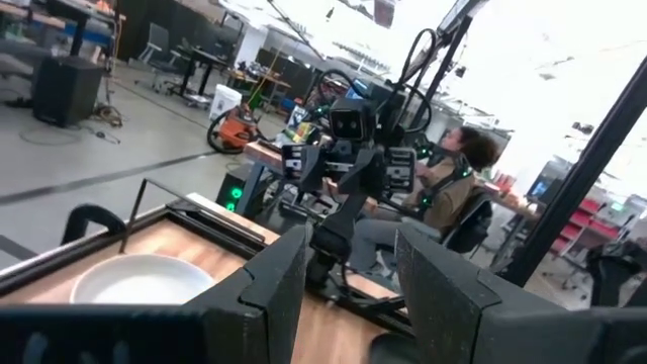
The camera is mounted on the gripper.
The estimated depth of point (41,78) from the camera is ten feet.
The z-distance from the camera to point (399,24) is seventeen feet.
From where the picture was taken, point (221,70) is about eighteen feet away.
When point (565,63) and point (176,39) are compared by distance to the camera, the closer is point (565,63).
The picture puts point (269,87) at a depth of eighteen feet.
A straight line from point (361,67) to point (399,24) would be three feet long.
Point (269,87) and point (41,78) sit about ten feet from each other.
